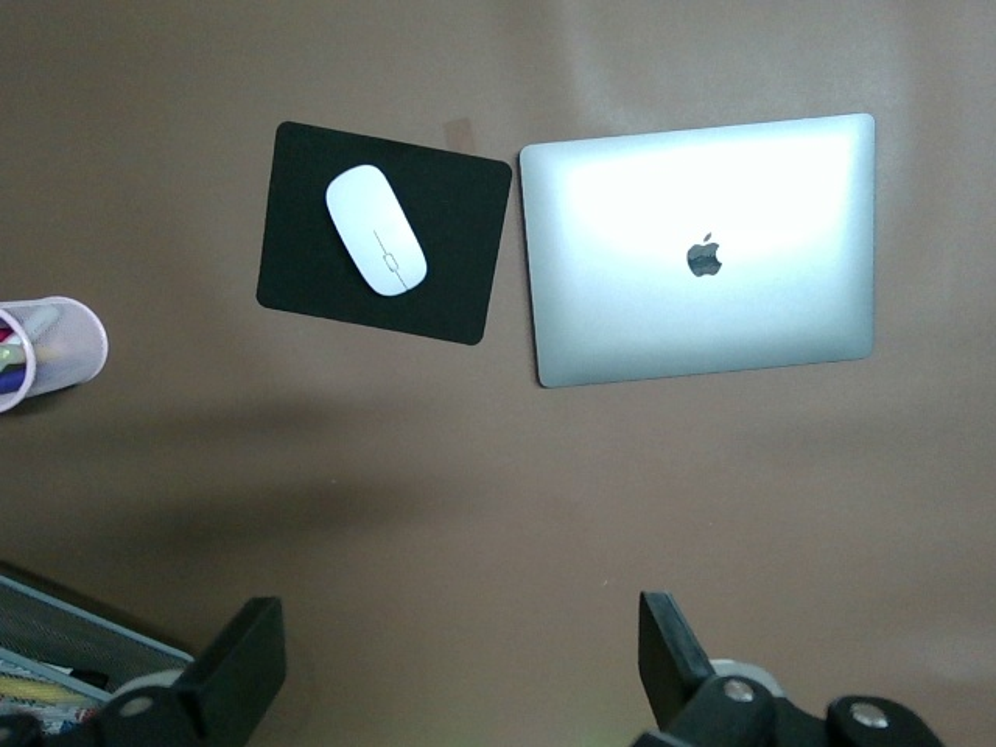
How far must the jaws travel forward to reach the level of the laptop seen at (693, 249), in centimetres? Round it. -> 38cm
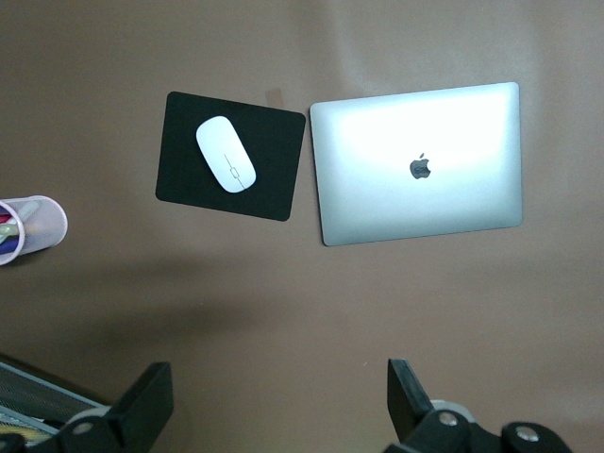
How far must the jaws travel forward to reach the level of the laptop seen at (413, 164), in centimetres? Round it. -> 39cm
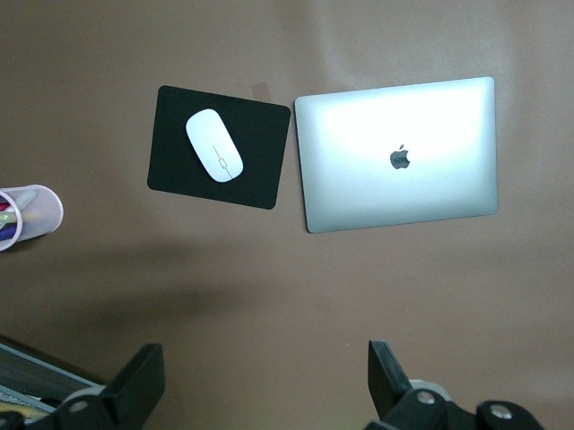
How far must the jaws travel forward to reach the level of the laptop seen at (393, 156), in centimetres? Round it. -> 38cm
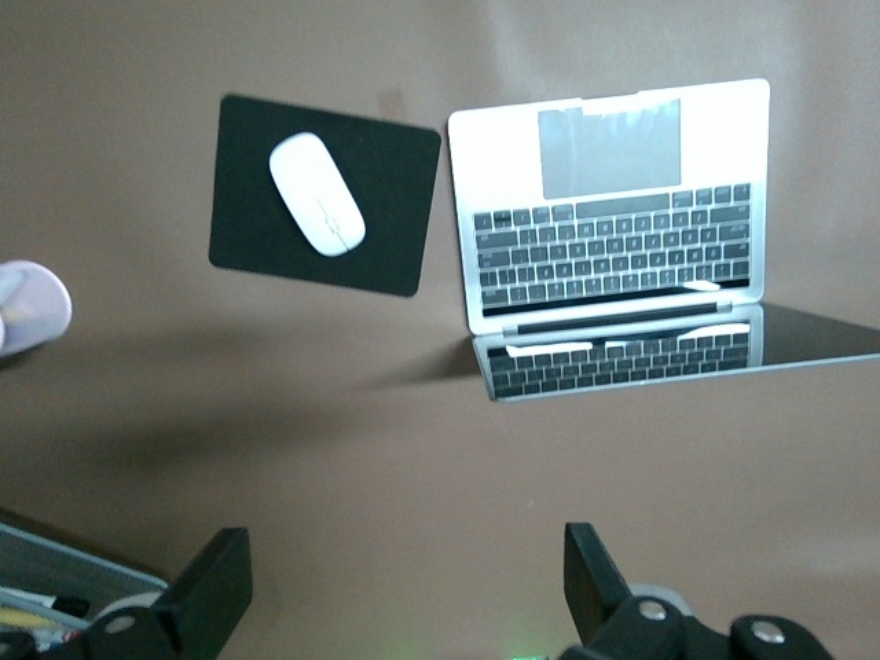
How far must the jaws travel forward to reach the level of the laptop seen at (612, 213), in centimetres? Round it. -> 37cm
